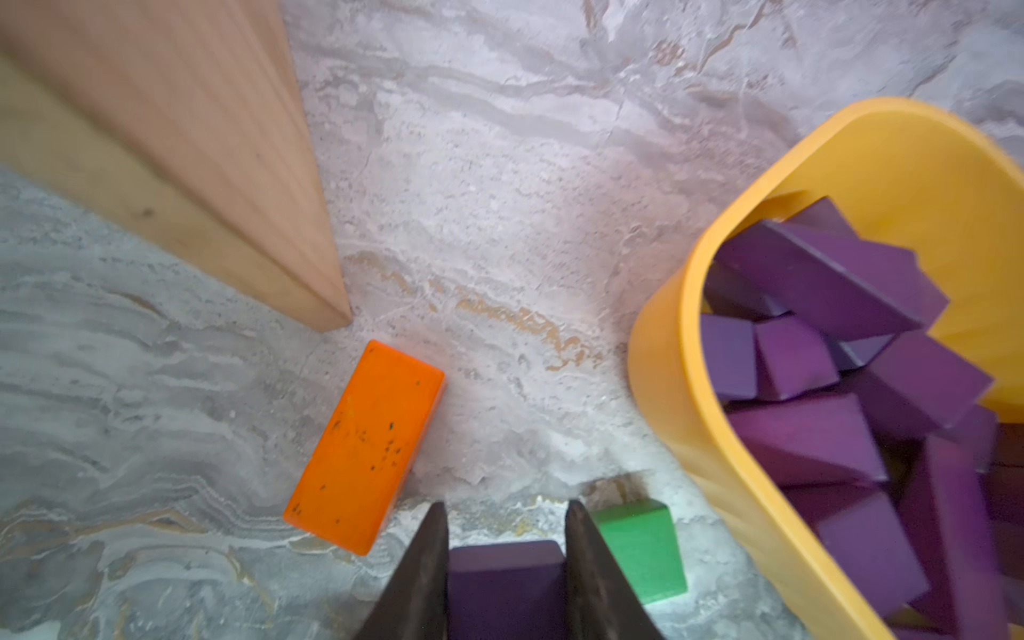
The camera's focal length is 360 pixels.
**Looking at the orange block located at (366, 443), how wide is it in mm? Roughly is fine. Number only.**
31

**Which of the green block located at (643, 549) and the storage bin is at the greater distance from the camera?**
green block

**depth from camera for the dark purple brick
[mm] Roughly is fine. Number only.**
80

